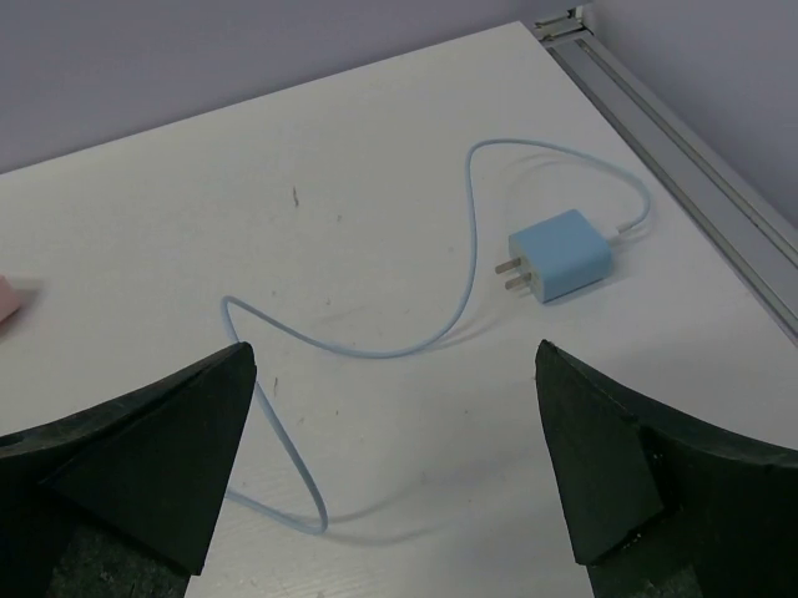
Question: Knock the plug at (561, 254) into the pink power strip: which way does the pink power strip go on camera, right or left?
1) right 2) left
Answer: 2) left

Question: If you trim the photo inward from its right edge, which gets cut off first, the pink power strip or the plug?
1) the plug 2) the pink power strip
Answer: 1) the plug

